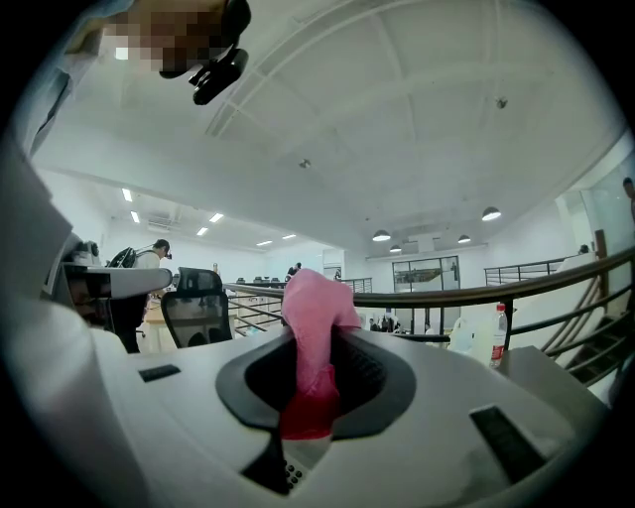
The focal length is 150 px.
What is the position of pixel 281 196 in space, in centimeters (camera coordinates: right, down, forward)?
(-82.2, -117.6, 310.4)

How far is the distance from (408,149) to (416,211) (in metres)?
3.145

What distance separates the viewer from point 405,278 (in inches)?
235.77

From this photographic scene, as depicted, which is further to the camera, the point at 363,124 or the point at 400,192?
the point at 400,192

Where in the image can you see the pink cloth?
[316,332]

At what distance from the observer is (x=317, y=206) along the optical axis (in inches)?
159.86

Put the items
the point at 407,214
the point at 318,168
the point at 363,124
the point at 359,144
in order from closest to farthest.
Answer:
the point at 363,124 < the point at 359,144 < the point at 318,168 < the point at 407,214

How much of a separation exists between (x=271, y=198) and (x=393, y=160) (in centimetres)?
285.1

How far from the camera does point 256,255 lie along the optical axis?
5.875 m

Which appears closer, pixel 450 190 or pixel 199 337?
pixel 199 337

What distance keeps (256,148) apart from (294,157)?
800 millimetres

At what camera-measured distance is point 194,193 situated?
5.892 feet

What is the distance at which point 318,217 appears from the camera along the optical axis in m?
4.123

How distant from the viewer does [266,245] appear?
6.031m

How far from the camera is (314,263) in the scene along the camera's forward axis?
576.6 cm

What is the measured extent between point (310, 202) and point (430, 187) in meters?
3.549

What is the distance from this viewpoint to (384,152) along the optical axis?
271.3 cm

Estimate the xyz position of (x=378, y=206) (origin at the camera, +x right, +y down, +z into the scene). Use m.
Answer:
(2.092, -1.554, 4.966)
